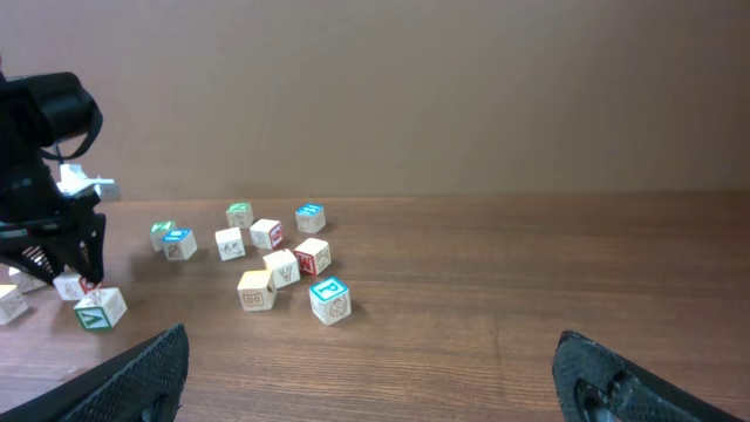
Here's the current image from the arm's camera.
**In a list sorted by decreasing x-coordinate, would an object exactly at the image centre come after or before the pale wooden cube located at x=256, y=287?**
before

**From the camera's view, which side of the gripper is the pale wooden cube located at x=256, y=287 on, right or left?**
left

